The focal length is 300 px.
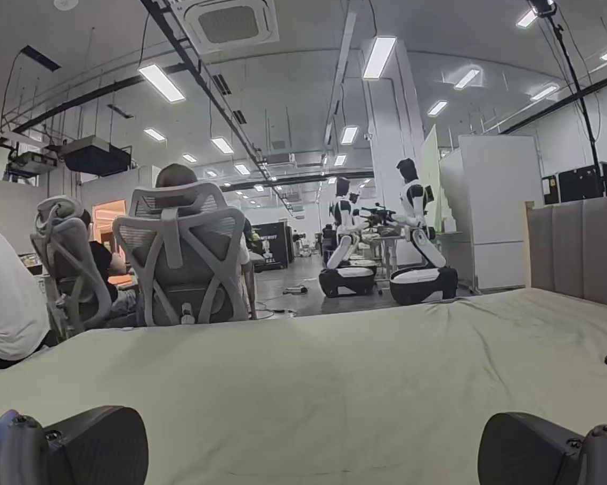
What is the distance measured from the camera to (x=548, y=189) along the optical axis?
361.7 cm

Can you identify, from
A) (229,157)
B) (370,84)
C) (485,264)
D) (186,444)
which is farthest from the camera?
(229,157)

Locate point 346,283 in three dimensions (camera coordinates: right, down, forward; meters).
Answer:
(0.538, 0.503, 3.708)

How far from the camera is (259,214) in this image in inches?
307.53

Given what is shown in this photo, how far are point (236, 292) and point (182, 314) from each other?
24.9 cm

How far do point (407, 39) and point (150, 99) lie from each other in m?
5.83

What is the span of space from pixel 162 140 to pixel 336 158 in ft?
15.02

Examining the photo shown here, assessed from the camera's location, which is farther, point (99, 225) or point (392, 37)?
point (99, 225)

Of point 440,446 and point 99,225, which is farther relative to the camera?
point 99,225

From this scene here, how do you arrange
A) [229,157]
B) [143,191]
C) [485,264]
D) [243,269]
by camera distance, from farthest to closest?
[229,157] → [485,264] → [243,269] → [143,191]

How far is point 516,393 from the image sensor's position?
370mm

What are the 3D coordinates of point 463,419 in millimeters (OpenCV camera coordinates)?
(229, 250, 344)

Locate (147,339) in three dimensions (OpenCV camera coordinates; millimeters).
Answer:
(-544, 325, 925)

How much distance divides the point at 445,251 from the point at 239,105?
6.21 m

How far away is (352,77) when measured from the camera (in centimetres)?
633.1

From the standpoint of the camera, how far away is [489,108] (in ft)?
21.52

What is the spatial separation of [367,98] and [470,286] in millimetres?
4700

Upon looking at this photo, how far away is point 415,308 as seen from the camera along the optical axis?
3.372ft

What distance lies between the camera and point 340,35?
5.18 meters

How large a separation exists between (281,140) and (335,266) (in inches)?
212.68

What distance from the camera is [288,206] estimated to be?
7.77 metres

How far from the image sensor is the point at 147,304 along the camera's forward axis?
1.19 meters

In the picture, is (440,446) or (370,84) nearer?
(440,446)
